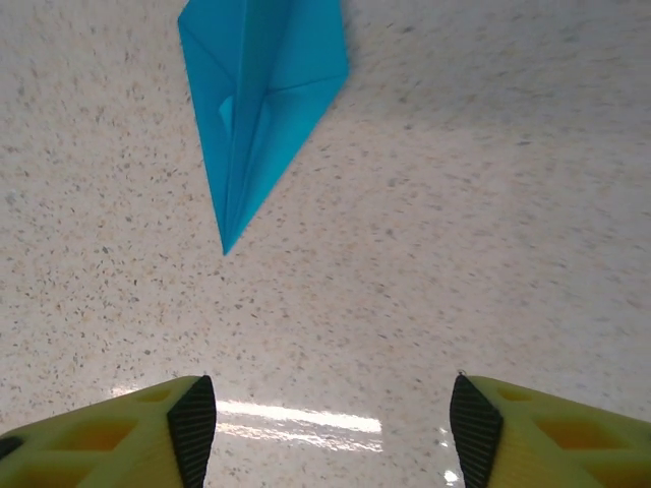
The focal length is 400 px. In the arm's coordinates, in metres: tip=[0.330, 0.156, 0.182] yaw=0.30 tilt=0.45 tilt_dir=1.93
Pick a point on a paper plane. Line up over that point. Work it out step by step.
Paper plane: at (259, 97)
Where the gripper would land: (338, 298)
Error right in the picture ≈ -0.047 m
Error up in the picture ≈ 0.128 m
Picture right, in the arm's axes = (cos(yaw), sin(yaw)) = (cos(0.30), sin(0.30)) = (0.955, 0.296)
Picture up, in the arm's axes = (-sin(yaw), cos(yaw)) = (-0.296, 0.955)
Move = error right × picture right + error up × picture up = -0.047 × (0.955, 0.296) + 0.128 × (-0.296, 0.955) = (-0.083, 0.108) m
New position = tip + move = (0.330, 0.156) + (-0.083, 0.108) = (0.247, 0.264) m
Length of the move = √((-0.083)² + 0.108²) = 0.136 m
Lined up to begin with (within 0.02 m)? 0.136 ≥ 0.02, so no
